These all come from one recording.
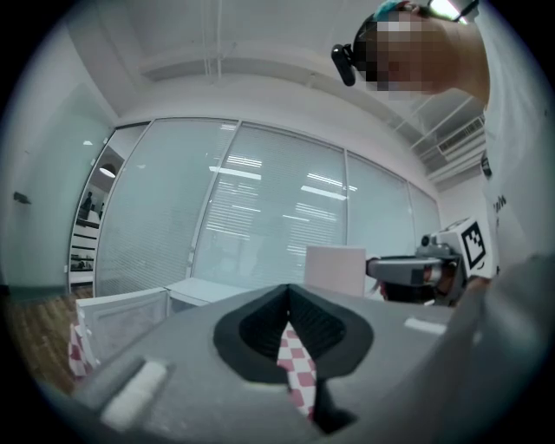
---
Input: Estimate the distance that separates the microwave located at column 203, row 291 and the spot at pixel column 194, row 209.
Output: About 607 mm
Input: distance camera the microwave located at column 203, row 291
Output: About 599 mm
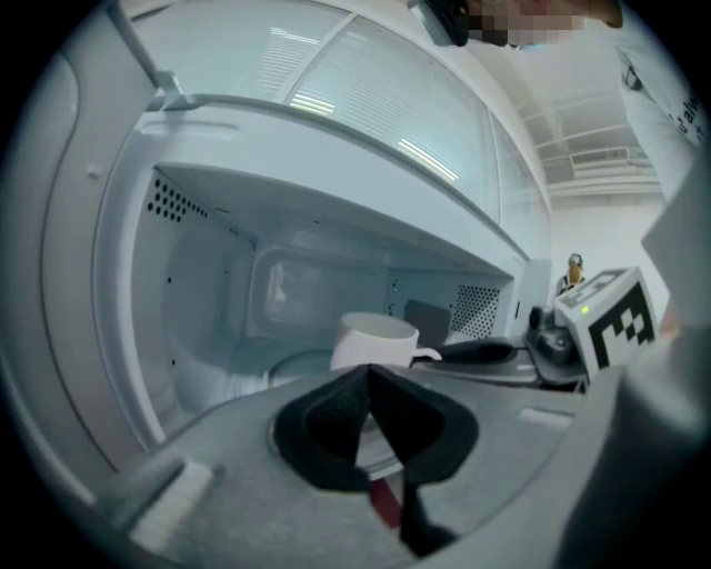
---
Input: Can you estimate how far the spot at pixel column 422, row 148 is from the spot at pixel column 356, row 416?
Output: About 820 mm
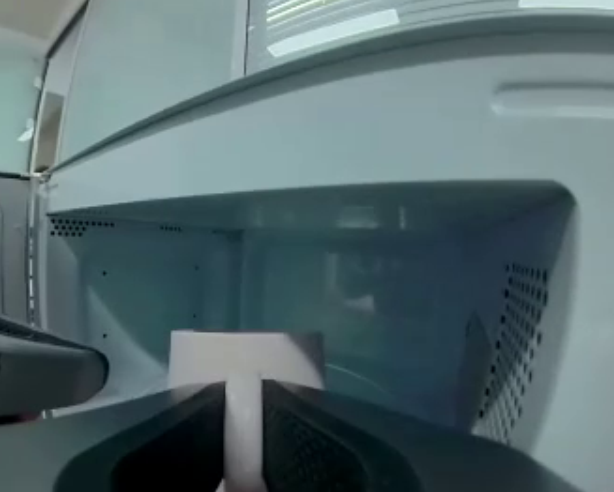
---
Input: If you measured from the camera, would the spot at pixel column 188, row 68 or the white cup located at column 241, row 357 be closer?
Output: The white cup located at column 241, row 357
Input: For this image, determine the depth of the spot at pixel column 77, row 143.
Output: About 907 mm
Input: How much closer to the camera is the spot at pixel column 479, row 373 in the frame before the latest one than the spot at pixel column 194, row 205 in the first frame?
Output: 807 mm
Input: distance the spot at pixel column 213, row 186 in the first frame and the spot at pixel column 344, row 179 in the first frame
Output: About 1250 mm
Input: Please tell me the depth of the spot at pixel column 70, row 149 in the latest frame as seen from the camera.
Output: About 948 mm
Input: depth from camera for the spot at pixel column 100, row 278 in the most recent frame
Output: About 219 mm
